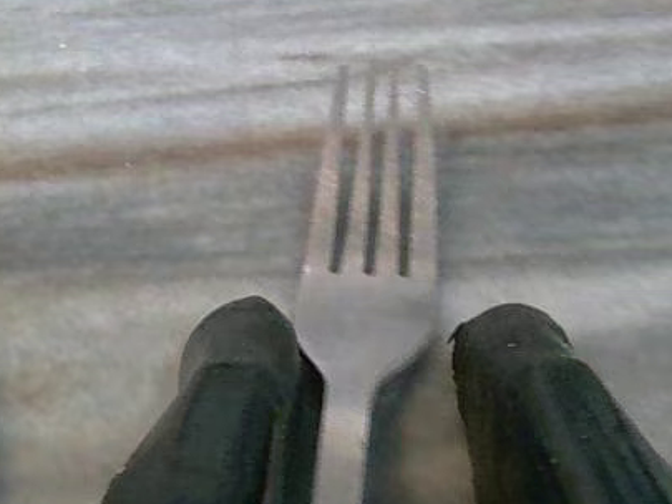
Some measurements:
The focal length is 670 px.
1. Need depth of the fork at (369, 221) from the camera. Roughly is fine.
About 120 mm from the camera.
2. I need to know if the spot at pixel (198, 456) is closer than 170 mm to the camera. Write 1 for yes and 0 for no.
1
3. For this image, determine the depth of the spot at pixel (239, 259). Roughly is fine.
Looks like 116 mm.
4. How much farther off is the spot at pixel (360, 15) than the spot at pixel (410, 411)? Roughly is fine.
Roughly 67 mm.
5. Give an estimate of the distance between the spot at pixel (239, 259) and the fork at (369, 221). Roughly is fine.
They're about 24 mm apart.
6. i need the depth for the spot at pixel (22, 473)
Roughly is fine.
Looks like 92 mm.
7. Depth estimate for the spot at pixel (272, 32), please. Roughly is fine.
It's 164 mm away.
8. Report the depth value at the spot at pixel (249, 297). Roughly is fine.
Depth: 112 mm.
